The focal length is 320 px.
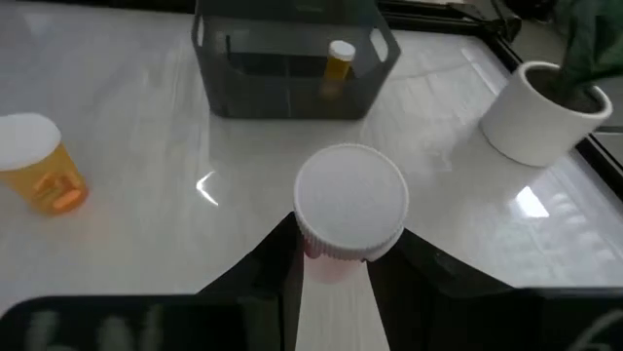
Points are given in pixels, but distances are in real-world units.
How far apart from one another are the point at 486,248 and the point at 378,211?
25.2cm

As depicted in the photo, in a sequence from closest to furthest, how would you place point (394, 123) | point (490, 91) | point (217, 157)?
point (217, 157), point (394, 123), point (490, 91)

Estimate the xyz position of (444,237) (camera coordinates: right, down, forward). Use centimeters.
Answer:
(11.4, 5.5, 27.3)

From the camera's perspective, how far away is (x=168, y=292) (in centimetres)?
21.8

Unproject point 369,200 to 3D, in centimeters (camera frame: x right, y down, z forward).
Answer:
(1.3, 0.6, 7.0)

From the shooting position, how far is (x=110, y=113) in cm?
30.9

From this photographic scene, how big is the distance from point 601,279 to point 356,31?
333 millimetres

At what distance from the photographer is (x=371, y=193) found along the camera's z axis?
0.071 metres

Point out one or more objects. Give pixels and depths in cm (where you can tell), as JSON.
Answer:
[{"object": "white cap", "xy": [350, 203], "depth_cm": 7.0}, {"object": "dark bin", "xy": [293, 71]}]

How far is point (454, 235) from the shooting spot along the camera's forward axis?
276mm

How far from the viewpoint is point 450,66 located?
44.2 centimetres

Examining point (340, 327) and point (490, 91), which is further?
point (490, 91)

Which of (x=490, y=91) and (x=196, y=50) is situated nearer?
(x=196, y=50)

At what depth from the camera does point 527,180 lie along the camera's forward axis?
0.327 m

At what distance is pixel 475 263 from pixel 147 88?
361mm

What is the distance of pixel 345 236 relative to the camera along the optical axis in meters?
0.066

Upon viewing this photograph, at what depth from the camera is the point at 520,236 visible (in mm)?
284

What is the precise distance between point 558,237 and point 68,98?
0.488m
